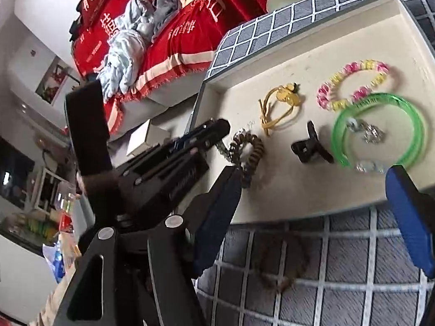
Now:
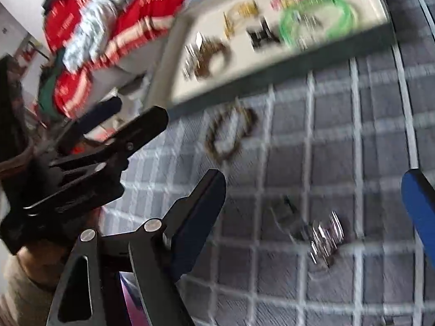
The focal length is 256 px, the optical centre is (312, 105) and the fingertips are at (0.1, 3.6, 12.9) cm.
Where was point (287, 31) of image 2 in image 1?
[341, 147]
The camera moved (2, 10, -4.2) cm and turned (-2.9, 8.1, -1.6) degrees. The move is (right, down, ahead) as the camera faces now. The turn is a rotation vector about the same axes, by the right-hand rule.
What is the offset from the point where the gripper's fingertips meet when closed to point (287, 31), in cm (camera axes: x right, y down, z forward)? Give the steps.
Match in image 1: (341, 147)
Lens distortion: small
Without the rotation = (341, 147) rotated by (2.9, -8.1, 1.6) degrees = (304, 134)
Shift in y = 134 - 31 = 103 px
Pixels from centre = 134 - 105 = 29 px
Depth = (focal length * move down - pixels from centre * move ahead) / shift = (256 * 10 - 29 * (-4.2)) / 103 = (2560 - (-121.8)) / 103 = 2681.8 / 103 = 26.0 cm
Right of the camera: about -2.6 cm
Down from the camera: about -7.8 cm
From the fingertips = (right, down, depth) - fingertips = (-2.6, -7.8, 26.0) - (0.1, 3.6, 12.9) = (-2.7, -11.4, 13.1) cm
Is that point where the fingertips would close? no
